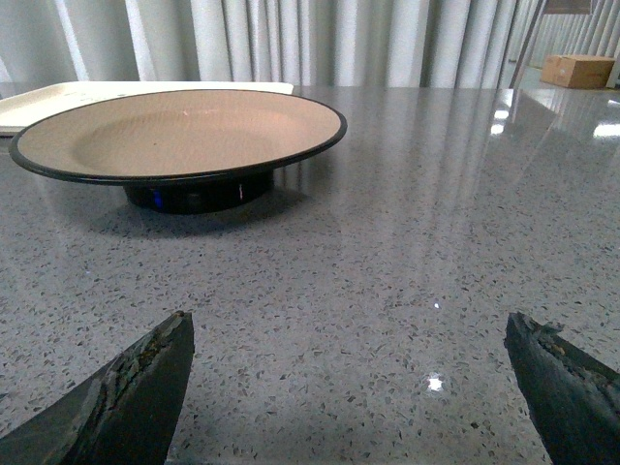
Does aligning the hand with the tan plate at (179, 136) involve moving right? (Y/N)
N
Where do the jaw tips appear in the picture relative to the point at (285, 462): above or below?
above
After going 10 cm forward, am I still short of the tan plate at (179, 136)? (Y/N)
Y
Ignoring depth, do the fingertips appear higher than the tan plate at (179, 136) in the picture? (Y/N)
N
